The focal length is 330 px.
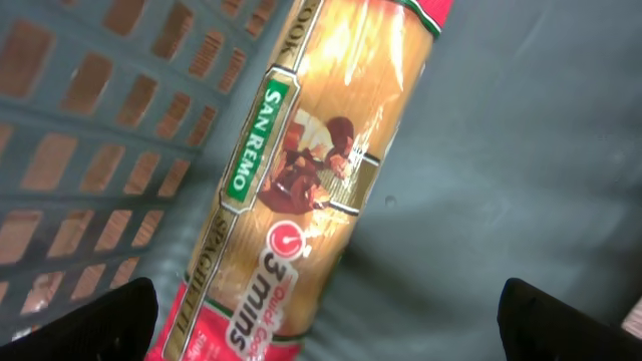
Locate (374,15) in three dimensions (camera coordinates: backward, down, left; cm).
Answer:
(-16.0, -8.2, -2.6)

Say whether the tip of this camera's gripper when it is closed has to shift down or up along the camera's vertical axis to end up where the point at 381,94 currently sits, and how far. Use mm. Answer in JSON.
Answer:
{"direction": "up", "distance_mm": 78}

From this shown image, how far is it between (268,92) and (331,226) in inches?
3.06

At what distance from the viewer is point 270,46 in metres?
0.196

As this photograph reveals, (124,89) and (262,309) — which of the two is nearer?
(124,89)

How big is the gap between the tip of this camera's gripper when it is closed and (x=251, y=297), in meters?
0.088

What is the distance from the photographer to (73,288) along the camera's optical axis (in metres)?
0.174

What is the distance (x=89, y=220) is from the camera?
16.1cm

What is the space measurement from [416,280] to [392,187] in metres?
0.055

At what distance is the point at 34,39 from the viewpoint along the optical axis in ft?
0.349

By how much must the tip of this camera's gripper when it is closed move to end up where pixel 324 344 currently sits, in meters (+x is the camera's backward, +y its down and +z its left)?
(-0.101, 0.065, -0.002)

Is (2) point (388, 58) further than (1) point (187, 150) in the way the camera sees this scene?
No

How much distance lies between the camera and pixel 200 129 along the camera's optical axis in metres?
0.193

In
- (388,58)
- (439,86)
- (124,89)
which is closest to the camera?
(124,89)

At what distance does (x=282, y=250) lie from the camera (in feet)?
0.556

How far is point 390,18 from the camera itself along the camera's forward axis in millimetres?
160

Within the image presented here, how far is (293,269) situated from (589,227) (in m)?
0.152

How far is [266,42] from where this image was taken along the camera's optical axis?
0.196 m

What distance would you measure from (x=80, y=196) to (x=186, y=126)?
2.41 inches

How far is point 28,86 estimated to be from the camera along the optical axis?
112 mm

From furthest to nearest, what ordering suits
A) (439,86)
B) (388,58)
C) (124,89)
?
1. (439,86)
2. (388,58)
3. (124,89)

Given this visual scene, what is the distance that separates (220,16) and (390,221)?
0.142 meters

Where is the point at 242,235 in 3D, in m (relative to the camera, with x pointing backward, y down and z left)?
(-0.174, 0.029, 0.043)

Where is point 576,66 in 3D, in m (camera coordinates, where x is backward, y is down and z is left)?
(-0.166, -0.059, -0.131)

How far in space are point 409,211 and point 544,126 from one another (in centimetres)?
8.3

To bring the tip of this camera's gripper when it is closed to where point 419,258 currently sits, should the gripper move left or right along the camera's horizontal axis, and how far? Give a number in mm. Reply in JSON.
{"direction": "right", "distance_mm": 56}
